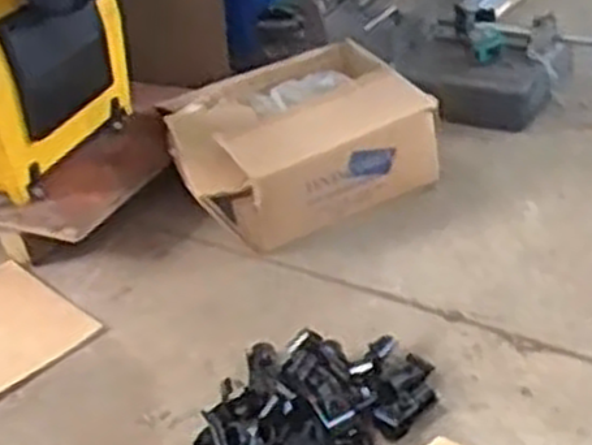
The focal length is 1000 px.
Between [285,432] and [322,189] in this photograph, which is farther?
[322,189]

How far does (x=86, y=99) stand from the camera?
5.232 ft

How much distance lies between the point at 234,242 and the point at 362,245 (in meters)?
0.190

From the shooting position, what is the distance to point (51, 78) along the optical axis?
1.530 m

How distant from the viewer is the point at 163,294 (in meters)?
1.429

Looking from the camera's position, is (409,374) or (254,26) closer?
(409,374)

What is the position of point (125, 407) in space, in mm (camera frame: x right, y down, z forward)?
(-210, 229, 1232)

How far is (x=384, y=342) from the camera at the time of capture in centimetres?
122.8

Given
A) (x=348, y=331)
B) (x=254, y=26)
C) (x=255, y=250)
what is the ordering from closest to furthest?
(x=348, y=331)
(x=255, y=250)
(x=254, y=26)

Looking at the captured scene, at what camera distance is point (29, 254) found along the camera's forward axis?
153.4 centimetres

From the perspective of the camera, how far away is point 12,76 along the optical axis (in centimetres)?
147.6

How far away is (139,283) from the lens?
1452mm

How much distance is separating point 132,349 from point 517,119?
2.432 ft

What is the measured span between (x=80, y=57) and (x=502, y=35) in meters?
0.710

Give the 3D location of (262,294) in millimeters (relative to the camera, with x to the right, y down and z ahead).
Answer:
(-47, 101, 1388)

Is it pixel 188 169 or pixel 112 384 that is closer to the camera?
pixel 112 384

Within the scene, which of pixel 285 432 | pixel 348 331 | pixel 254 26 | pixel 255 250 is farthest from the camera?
pixel 254 26

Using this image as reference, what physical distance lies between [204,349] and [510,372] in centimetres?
39.8

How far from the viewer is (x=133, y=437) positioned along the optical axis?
1.186 meters

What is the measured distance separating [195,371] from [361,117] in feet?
1.486

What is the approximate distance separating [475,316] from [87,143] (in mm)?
707

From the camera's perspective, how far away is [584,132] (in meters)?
1.609

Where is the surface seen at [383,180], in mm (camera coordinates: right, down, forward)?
(129, -62, 1475)
